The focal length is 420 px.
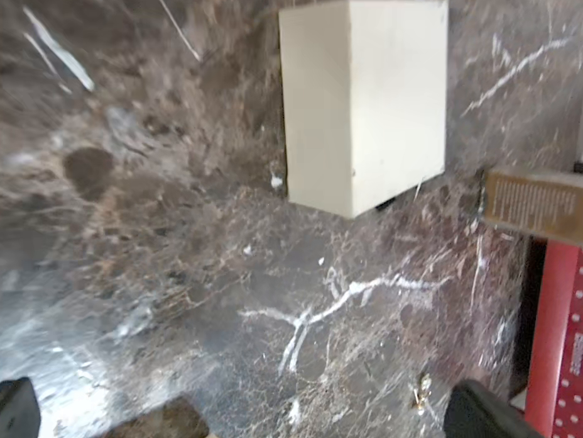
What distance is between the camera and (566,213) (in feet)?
1.097

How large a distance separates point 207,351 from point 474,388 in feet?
0.377

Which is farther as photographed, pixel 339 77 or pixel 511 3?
pixel 511 3

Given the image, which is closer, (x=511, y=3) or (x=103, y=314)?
(x=103, y=314)

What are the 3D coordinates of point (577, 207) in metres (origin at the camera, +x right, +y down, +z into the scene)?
(0.199, -0.010, 0.329)

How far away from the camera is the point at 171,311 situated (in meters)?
0.165

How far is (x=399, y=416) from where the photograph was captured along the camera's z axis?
342mm

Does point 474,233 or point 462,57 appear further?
point 474,233

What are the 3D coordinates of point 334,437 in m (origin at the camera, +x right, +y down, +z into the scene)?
(0.023, 0.122, 0.278)

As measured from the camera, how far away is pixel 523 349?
56.6 centimetres

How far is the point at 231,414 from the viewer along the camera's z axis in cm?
20.4

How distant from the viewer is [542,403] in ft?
1.740

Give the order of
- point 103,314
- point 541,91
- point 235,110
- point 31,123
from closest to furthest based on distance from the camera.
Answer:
point 31,123 < point 103,314 < point 235,110 < point 541,91

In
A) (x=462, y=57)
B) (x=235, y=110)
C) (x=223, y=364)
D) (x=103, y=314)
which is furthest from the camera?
(x=462, y=57)

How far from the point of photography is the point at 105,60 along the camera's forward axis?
0.123 metres

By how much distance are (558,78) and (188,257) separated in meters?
0.475

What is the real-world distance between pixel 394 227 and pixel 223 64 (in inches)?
6.48

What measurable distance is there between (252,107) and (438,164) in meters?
0.102

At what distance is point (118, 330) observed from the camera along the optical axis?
149 millimetres

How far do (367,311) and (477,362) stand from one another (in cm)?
23.2

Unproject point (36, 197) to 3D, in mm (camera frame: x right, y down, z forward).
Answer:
(-76, -6, 117)

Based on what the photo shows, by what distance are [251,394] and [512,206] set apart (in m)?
0.257

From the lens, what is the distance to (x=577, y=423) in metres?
0.525
